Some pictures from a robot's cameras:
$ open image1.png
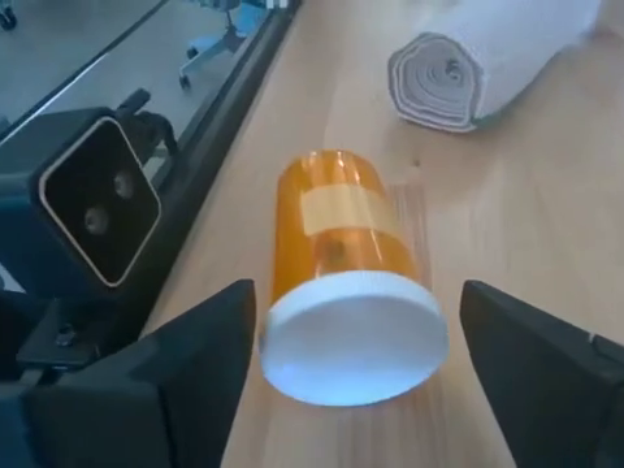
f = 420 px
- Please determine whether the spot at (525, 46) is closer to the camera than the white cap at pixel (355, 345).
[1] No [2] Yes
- 1
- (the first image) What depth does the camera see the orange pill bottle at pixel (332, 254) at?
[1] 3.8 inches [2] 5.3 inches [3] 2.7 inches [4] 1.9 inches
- 1
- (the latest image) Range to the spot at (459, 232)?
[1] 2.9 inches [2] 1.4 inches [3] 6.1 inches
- 3
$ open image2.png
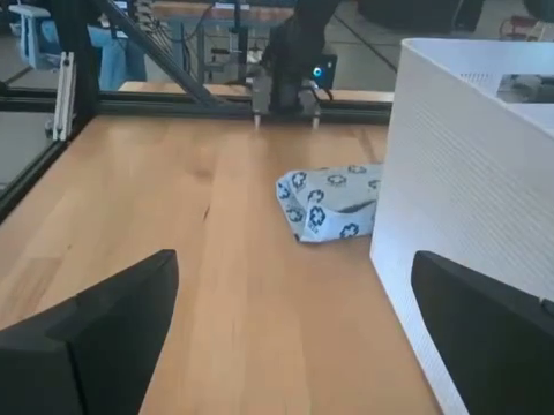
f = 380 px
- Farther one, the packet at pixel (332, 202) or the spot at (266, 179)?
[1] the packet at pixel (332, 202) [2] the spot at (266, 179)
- 2
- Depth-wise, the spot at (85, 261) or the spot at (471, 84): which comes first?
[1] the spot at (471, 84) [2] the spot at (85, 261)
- 1
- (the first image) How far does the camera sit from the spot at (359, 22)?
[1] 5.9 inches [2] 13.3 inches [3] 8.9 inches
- 2
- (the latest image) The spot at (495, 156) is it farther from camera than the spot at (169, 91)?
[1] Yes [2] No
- 2
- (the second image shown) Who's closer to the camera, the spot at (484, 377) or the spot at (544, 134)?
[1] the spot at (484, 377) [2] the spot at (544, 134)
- 1
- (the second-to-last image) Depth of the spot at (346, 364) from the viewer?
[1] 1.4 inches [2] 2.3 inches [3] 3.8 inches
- 3
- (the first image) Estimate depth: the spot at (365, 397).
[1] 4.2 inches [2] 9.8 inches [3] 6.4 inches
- 1
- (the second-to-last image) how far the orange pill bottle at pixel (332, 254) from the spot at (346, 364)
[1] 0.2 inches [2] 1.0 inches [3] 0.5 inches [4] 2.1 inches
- 2
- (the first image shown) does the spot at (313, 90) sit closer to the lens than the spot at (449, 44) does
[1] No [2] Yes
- 1
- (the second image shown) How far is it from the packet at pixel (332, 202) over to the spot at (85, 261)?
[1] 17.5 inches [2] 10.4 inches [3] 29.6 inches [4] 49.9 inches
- 2
